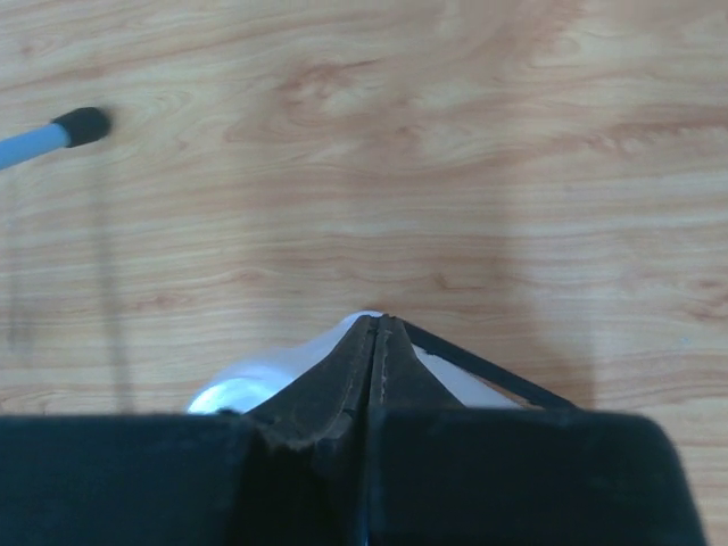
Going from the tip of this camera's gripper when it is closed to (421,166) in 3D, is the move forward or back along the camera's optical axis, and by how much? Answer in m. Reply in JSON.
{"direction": "forward", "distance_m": 0.099}

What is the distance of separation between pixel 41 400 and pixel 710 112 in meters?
0.437

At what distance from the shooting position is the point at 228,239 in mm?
289

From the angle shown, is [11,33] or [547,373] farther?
[11,33]

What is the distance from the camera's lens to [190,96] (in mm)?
282

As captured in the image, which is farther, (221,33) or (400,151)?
(221,33)

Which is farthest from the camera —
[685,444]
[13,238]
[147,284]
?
[13,238]

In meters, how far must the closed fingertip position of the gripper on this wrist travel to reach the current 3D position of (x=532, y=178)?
0.131

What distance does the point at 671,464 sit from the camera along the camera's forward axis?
1.24 inches

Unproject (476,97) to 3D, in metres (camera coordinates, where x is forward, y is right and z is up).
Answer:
(0.235, 0.055, 0.086)

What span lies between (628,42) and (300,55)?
160mm

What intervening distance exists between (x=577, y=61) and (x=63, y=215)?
31.6 cm

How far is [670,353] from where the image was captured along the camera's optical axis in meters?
0.225

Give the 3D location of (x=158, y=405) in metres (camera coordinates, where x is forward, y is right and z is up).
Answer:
(0.322, -0.132, -0.085)

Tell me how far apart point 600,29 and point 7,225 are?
0.376 m

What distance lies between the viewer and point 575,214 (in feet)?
0.752

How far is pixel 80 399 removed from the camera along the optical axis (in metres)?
0.342

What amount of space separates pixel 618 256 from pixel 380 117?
136mm

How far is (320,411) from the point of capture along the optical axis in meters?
0.079

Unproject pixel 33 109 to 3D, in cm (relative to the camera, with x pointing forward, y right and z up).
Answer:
(31.7, -20.8, 10.3)

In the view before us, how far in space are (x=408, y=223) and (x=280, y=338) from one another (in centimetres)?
10.2

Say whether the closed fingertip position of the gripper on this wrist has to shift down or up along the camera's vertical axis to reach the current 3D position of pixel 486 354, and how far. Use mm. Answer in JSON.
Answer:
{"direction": "down", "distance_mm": 25}

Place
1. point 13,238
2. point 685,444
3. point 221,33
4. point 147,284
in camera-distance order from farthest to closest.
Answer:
point 13,238, point 147,284, point 221,33, point 685,444

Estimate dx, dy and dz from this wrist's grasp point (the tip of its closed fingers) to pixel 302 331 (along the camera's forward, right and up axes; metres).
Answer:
(0.133, -0.038, -0.016)

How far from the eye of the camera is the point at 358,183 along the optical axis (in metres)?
0.260

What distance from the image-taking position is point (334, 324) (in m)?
0.276

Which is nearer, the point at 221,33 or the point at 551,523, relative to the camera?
the point at 551,523
